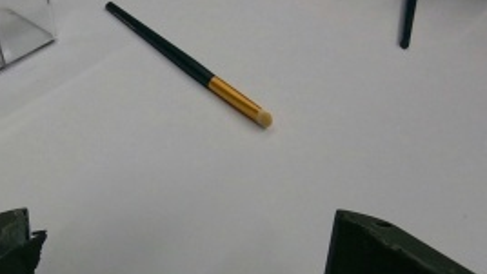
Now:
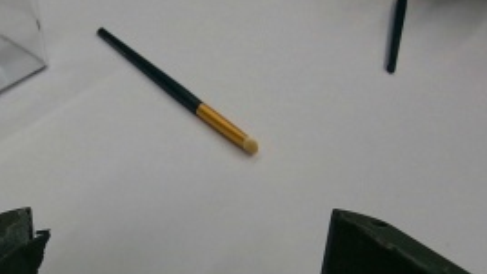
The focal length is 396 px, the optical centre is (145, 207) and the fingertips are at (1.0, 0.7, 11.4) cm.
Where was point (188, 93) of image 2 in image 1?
[199, 66]
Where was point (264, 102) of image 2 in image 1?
[277, 76]
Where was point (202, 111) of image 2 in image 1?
[214, 84]
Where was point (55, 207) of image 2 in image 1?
[61, 187]
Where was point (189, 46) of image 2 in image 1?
[200, 20]
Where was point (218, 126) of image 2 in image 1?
[231, 99]
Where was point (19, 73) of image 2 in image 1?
[27, 47]
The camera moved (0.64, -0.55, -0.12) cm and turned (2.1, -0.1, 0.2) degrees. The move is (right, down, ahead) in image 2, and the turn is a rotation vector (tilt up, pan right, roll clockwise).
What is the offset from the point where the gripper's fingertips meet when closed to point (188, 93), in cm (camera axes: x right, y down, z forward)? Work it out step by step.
Same point in image 1: (199, 66)
Lens distortion: small
Without the rotation = (199, 66) rotated by (-2.1, 0.1, -0.2) degrees = (199, 82)
Disparity in x = 199 - 188 = 11 px
Pixels from centre = 199 - 145 = 54 px
Depth = (focal length × move right - pixels from centre × move ahead) / disparity = (396 × 0.64 - 54 × (-0.12)) / 11 = (253.44 - (-6.48)) / 11 = 259.92 / 11 = 23.6 cm
Right of the camera = (x - centre x) × depth / focal length = (188 - 145) × 23.6 / 396 = 2.6 cm
Down from the camera = (y - centre y) × depth / focal length = (93 - 207) × 23.6 / 396 = -6.8 cm
Offset = (right, down, depth) - fingertips = (2.6, -6.8, 23.6) - (1.0, 0.7, 11.4) = (1.6, -7.5, 12.2) cm
Would closing now pinch that exact spot? no
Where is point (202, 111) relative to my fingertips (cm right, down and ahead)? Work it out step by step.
Same point in image 1: (214, 84)
Lens distortion: small
Without the rotation = (214, 84) rotated by (-2.1, 0.1, -0.2) degrees = (214, 99)
Disparity in x = 214 - 202 = 12 px
Pixels from centre = 214 - 145 = 69 px
Depth = (focal length × move right - pixels from centre × move ahead) / disparity = (396 × 0.64 - 69 × (-0.12)) / 12 = (253.44 - (-8.28)) / 12 = 261.72 / 12 = 21.8 cm
Right of the camera = (x - centre x) × depth / focal length = (202 - 145) × 21.8 / 396 = 3.1 cm
Down from the camera = (y - centre y) × depth / focal length = (111 - 207) × 21.8 / 396 = -5.3 cm
Offset = (right, down, depth) - fingertips = (3.1, -5.3, 21.8) - (1.0, 0.7, 11.4) = (2.1, -6.0, 10.4) cm
Would closing now pinch that exact spot? no
